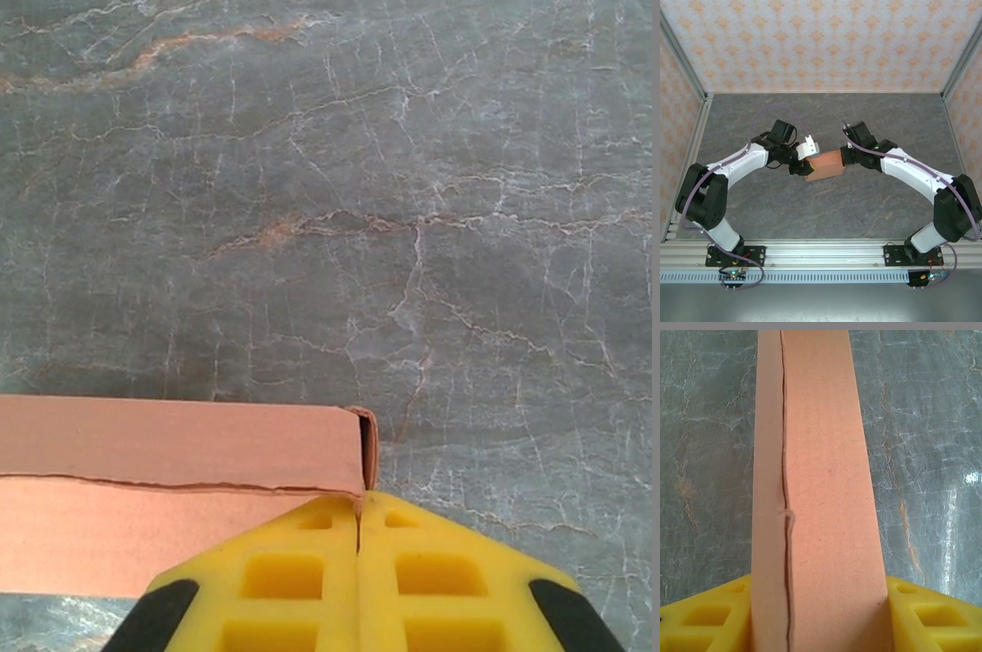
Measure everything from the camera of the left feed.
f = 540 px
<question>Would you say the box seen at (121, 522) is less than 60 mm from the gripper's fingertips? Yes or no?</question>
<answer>yes</answer>
